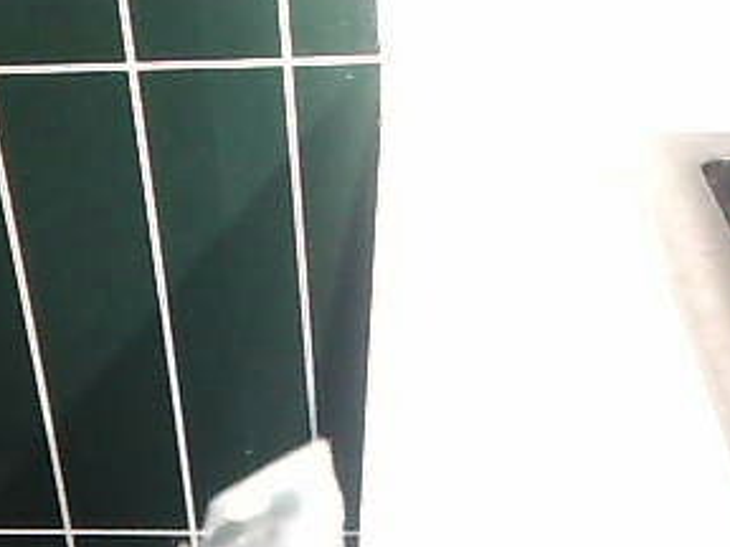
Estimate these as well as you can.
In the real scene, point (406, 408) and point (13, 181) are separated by 352 mm, point to point.
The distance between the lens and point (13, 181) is 584 mm.
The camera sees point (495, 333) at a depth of 328 mm.
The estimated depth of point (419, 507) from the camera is 270 mm.
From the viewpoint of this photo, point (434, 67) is 511 mm away.
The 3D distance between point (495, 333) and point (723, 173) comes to 138 mm.
